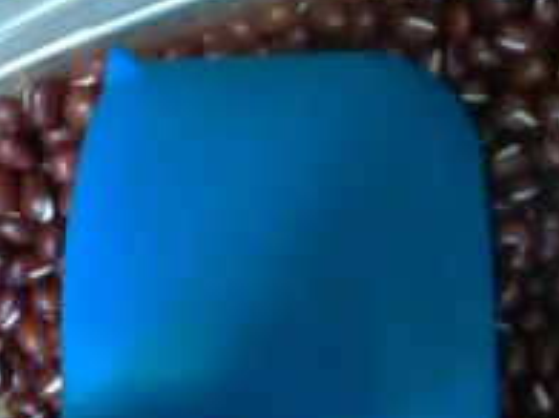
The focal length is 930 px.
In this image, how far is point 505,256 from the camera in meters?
0.162

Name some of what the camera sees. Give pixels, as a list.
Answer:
- small blue scoop (279, 327)

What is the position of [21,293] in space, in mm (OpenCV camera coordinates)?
(-44, 14, 154)

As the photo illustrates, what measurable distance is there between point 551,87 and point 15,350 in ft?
0.310

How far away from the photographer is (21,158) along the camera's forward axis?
0.151 meters

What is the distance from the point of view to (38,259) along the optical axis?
0.499 feet

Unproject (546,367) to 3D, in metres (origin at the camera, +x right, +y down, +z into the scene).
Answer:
(0.041, 0.026, 0.163)

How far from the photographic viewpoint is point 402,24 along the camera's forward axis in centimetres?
15.4

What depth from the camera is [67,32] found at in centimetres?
17.1

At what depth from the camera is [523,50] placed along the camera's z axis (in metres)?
0.152

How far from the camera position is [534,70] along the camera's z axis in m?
0.154

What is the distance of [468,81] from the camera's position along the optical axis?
0.156 metres
